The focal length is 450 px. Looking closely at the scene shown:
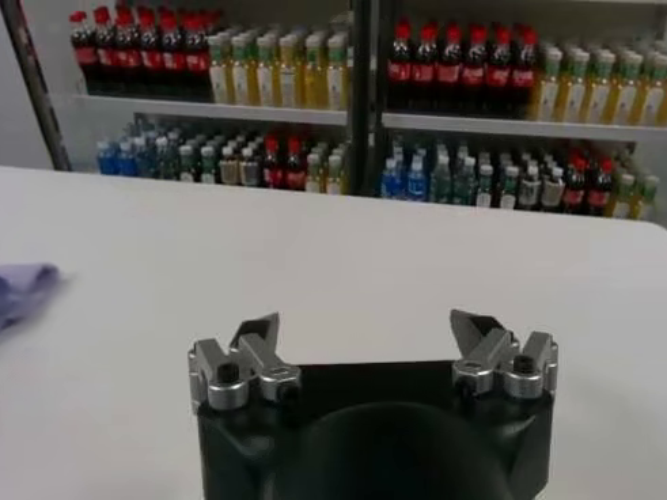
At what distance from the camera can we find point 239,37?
1.39 m

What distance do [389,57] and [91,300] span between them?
112.8cm

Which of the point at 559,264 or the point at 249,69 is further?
the point at 249,69

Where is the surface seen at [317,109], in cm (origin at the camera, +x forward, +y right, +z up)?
(141.6, -4.7, 43.7)

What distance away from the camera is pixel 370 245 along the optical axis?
0.53 metres

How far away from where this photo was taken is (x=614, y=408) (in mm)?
311

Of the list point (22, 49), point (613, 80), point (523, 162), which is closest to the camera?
point (613, 80)

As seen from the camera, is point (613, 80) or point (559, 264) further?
point (613, 80)

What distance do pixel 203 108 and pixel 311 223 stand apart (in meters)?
1.02

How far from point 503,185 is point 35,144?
2.26 meters

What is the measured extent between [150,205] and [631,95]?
1.31m

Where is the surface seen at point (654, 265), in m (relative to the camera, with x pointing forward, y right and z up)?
(0.474, 0.363, -0.017)

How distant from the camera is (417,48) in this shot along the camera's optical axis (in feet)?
4.25

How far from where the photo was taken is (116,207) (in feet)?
2.05

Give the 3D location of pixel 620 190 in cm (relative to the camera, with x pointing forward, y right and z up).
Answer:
(132.1, 89.4, 18.5)

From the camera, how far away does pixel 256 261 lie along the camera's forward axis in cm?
49.8

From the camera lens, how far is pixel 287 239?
1.770 ft

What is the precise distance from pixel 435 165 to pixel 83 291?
1172mm

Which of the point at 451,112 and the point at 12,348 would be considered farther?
the point at 451,112

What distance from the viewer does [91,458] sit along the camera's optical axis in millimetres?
299

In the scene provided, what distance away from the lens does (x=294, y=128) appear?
1619 mm

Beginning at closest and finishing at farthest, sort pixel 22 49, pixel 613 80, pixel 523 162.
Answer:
1. pixel 613 80
2. pixel 523 162
3. pixel 22 49

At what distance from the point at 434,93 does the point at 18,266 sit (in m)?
1.16
